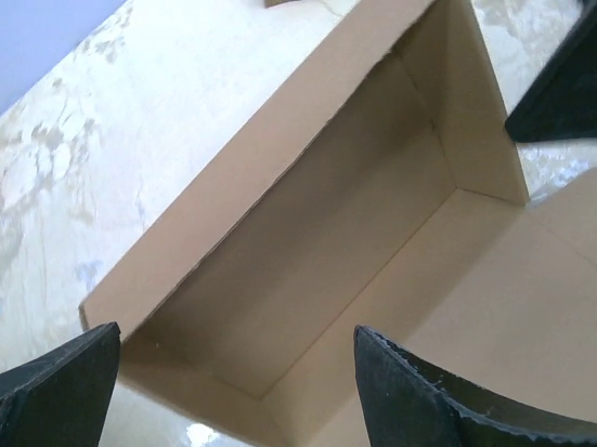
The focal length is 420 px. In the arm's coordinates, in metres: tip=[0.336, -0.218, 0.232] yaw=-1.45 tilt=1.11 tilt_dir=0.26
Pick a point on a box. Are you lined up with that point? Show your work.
Box: pixel (349, 208)
Spot straight below the gripper: (317, 354)
Error right in the picture: about 0.035 m
Error up in the picture: about 0.101 m
Picture right, in the arm's axes = (cos(yaw), sin(yaw)) = (cos(-1.45), sin(-1.45)) = (0.121, -0.993)
Picture up, in the arm's axes = (-sin(yaw), cos(yaw)) = (0.993, 0.121)
Move = error right * picture right + error up * picture up = 0.035 * (0.121, -0.993) + 0.101 * (0.993, 0.121) = (0.105, -0.023) m
New position = tip + move = (0.336, -0.218) + (0.105, -0.023) = (0.441, -0.241) m
Length of the move = sqrt(0.105^2 + (-0.023)^2) = 0.107 m
Lined up (within 0.02 m)? 0.107 >= 0.02, so no
